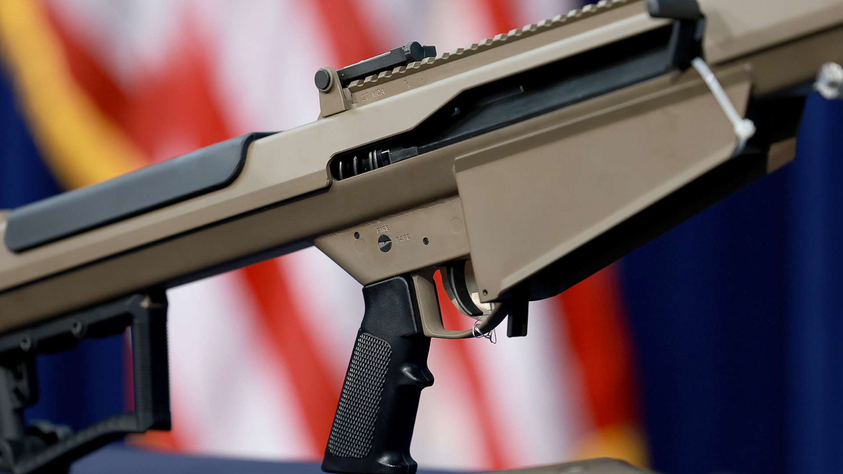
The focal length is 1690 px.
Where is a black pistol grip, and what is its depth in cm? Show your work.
Location: (381, 386)
Edges: (365, 473), (402, 277)
Apparent size = sqrt((402 - 365)**2 + (473 - 277)**2) = 199 px
True size ~ 11.2 cm
Distance from the camera = focal length * true size / apparent size = 1690 * 11.2 / 199 = 95.1 cm
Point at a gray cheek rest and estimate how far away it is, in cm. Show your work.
Location: (128, 194)
Edges: (4, 238), (270, 132)
Apparent size = sqrt((270 - 4)**2 + (238 - 132)**2) = 286 px
True size ~ 17.1 cm
Distance from the camera = focal length * true size / apparent size = 1690 * 17.1 / 286 = 101.0 cm
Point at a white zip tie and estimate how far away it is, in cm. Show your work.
Location: (725, 105)
Edges: (696, 56), (747, 143)
Apparent size = sqrt((747 - 696)**2 + (143 - 56)**2) = 101 px
True size ~ 5.0 cm
Distance from the camera = focal length * true size / apparent size = 1690 * 5.0 / 101 = 83.7 cm
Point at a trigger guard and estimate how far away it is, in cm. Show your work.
Location: (436, 320)
Edges: (417, 299), (491, 330)
Apparent size = sqrt((491 - 417)**2 + (330 - 299)**2) = 80 px
True size ~ 4.5 cm
Distance from the camera = focal length * true size / apparent size = 1690 * 4.5 / 80 = 95.1 cm
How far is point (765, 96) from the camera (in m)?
0.844
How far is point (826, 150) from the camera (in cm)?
118.7
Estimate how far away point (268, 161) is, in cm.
96.8
